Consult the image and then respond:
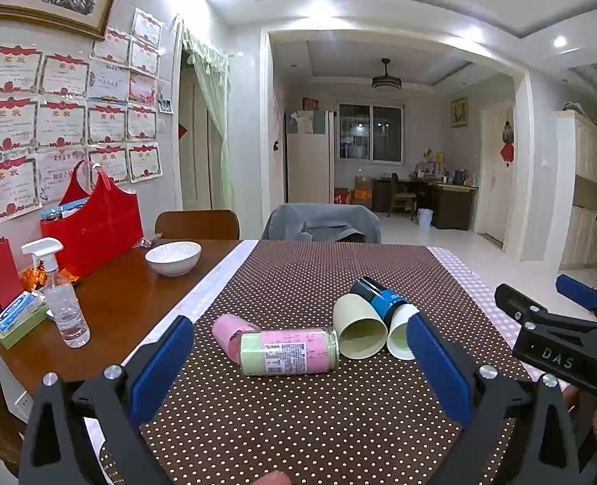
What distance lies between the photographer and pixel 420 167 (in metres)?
4.51

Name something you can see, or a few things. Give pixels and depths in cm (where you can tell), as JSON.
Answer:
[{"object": "pink-and-green labelled jar", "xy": [289, 350], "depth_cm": 30.5}, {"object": "pale green cup", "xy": [358, 328], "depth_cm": 40.4}, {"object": "white bowl", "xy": [173, 257]}, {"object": "pink cup", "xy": [229, 333], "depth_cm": 34.0}, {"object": "red bag", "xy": [90, 222], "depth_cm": 61.7}, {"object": "white paper cup", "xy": [400, 332], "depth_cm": 35.7}]

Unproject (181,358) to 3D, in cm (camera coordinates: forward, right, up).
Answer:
(9.3, -4.9, -4.9)

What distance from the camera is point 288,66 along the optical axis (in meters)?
3.29

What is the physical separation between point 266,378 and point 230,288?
0.29 metres

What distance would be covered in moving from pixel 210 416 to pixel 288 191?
3.79 metres

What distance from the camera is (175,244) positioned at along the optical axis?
28.44 inches

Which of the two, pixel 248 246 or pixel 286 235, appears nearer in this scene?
pixel 248 246

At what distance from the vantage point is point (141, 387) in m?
0.06

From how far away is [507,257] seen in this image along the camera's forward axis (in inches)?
96.30

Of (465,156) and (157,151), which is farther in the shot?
(465,156)

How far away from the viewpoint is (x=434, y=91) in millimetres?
3875

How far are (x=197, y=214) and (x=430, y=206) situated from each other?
379.0cm

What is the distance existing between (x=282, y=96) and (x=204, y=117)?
1.54 m

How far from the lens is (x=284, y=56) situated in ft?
9.44

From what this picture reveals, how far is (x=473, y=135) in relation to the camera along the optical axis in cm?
319.8

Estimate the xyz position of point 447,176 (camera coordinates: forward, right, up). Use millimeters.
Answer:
(3867, 2594, 1154)

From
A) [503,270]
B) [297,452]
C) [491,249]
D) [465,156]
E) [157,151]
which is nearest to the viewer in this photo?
[297,452]
